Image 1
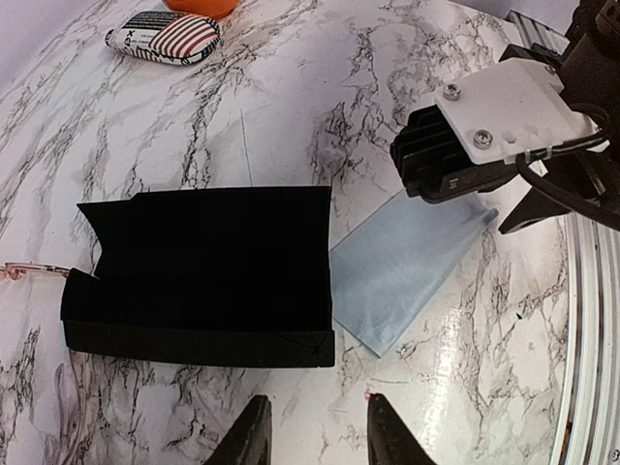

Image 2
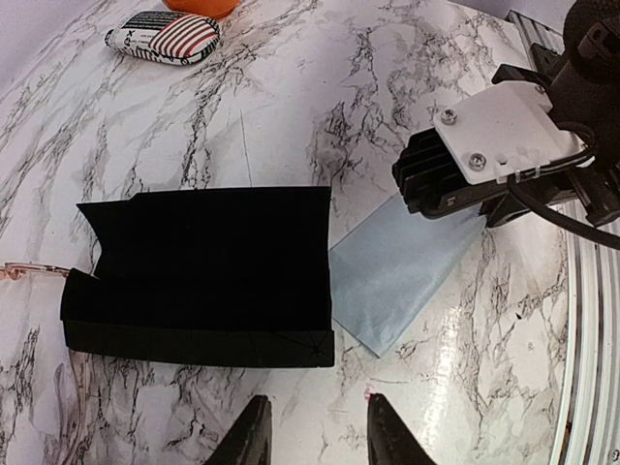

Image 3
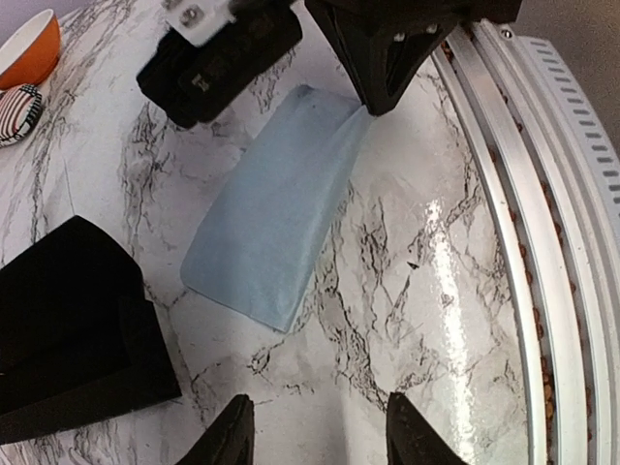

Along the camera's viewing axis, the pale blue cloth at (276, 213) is 6.7in out.
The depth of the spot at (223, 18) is 2.9in.
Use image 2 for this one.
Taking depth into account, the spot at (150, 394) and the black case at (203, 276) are 3.3in apart.
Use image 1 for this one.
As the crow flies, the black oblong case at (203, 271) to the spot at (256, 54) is 9.0in.
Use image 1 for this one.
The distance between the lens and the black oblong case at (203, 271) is 7.7in.
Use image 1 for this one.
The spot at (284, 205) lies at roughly 6.8in from the camera.
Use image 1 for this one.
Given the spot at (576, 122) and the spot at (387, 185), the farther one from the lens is the spot at (387, 185).
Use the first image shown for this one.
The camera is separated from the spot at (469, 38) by 12.9in.
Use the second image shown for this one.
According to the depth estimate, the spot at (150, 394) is 6.7in from the camera.
